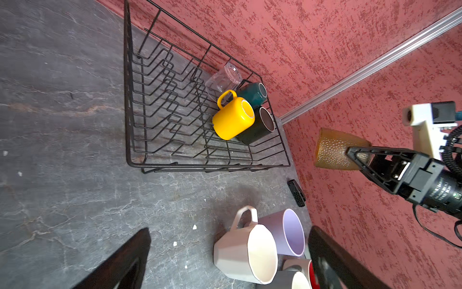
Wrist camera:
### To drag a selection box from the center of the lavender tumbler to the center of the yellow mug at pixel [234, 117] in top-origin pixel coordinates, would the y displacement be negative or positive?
negative

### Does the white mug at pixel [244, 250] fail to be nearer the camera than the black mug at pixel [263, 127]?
no

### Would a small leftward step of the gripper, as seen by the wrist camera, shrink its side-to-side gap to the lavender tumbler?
no

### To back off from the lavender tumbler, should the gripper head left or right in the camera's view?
left

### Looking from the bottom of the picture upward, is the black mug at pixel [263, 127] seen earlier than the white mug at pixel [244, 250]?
no

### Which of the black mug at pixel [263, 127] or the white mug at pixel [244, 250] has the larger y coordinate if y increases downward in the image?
the white mug

